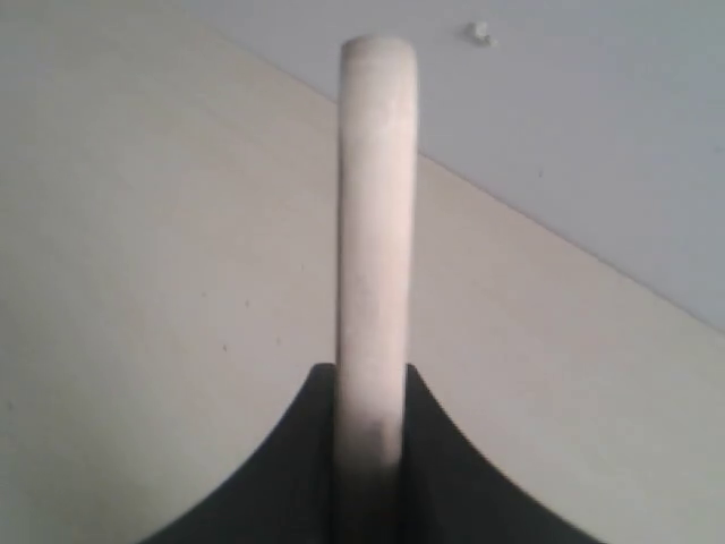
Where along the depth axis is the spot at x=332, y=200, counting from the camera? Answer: approximately 454 millimeters
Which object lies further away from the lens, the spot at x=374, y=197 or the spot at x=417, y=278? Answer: the spot at x=417, y=278
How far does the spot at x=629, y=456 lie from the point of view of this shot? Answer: approximately 347 millimeters
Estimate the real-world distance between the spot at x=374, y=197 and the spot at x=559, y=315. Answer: approximately 363 millimeters
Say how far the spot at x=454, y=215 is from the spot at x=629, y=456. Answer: approximately 211 millimeters
